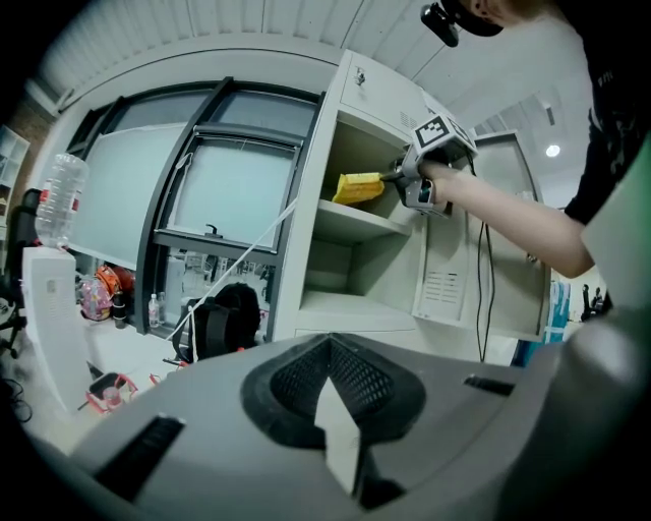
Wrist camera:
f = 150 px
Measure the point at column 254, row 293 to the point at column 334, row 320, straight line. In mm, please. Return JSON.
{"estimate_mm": 975}
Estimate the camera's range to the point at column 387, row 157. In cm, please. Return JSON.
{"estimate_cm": 39.4}
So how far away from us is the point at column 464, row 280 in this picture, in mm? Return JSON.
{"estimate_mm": 232}
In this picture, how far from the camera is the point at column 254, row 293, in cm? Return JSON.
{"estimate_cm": 104.2}
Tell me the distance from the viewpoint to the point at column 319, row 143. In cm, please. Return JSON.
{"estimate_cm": 24.4}
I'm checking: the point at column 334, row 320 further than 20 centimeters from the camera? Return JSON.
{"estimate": true}
